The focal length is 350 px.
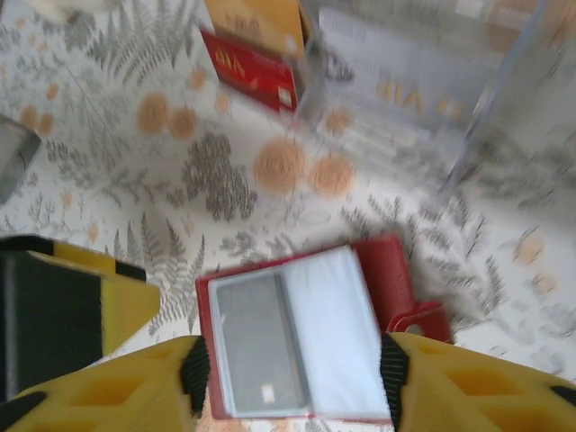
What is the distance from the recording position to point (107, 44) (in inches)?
14.27

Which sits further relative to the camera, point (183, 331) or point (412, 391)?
point (183, 331)

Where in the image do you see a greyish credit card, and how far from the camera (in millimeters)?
[256,346], 237 millimeters

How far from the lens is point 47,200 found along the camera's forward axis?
38.7 centimetres

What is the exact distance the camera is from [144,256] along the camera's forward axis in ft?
1.014

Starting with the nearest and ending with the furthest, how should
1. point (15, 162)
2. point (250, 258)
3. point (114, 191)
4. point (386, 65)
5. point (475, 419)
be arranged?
point (475, 419), point (386, 65), point (15, 162), point (250, 258), point (114, 191)

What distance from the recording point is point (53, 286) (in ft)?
0.468

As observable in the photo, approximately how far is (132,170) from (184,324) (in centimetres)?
15.1

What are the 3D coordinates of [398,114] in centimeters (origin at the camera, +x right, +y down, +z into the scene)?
(5.4, -5.0, 17.5)

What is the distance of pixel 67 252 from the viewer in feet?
0.754

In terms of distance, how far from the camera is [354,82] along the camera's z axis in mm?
180

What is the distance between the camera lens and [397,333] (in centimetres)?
8.7

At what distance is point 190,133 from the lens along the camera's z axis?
298 millimetres

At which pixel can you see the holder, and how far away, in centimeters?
(396, 280), 19.4 centimeters

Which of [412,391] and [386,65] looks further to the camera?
[386,65]

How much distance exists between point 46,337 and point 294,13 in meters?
0.189

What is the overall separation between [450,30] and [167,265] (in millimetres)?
266

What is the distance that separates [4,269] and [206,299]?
5.69 inches

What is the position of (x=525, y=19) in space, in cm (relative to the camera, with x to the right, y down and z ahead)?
(13.0, -10.9, 19.3)
